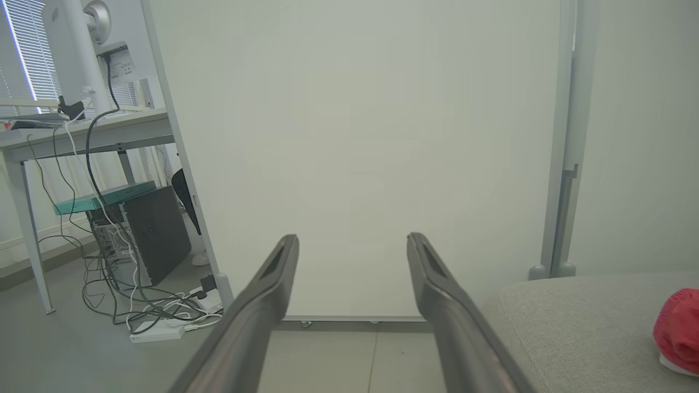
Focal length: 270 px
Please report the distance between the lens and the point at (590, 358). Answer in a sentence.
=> It's about 28 cm away.
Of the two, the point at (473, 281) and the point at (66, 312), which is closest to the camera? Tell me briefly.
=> The point at (473, 281).
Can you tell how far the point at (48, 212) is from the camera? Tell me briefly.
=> Depth: 160 cm.
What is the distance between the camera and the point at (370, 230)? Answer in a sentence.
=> The point at (370, 230) sits about 74 cm away.
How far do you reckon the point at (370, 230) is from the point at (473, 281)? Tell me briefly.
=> Roughly 31 cm in a straight line.
